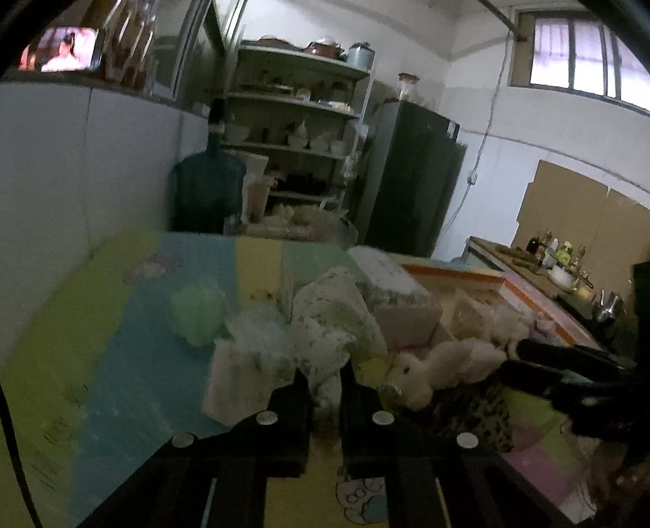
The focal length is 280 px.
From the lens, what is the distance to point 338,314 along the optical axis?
0.112 metres

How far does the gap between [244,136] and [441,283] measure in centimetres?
179.0

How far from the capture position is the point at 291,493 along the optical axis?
119 millimetres

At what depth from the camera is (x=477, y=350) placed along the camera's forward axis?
0.174 m

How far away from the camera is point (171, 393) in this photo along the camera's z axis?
165 mm

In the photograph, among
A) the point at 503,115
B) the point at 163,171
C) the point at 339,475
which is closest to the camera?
the point at 339,475

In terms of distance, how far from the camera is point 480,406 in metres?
0.167

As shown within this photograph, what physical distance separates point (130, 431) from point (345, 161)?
204.2cm

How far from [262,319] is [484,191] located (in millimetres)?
2136

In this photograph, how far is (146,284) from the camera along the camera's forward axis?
11.02 inches

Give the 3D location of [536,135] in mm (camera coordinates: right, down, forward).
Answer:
(1433, -938, 1300)

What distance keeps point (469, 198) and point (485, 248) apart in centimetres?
99.0

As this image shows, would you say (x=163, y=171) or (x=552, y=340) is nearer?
(x=552, y=340)

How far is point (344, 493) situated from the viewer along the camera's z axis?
0.407 ft

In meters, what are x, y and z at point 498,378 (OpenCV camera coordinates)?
(0.144, 0.091, 0.178)

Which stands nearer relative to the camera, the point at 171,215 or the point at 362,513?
the point at 362,513

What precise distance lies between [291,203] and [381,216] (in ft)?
2.247

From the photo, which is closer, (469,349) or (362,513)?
(362,513)

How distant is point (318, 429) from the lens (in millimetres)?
83

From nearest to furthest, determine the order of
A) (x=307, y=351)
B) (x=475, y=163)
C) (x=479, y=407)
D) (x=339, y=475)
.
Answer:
(x=307, y=351), (x=339, y=475), (x=479, y=407), (x=475, y=163)

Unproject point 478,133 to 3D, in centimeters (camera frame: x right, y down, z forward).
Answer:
(125.6, -112.2, 183.0)

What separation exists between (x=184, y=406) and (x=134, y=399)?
0.041m

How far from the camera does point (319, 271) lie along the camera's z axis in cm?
24.1
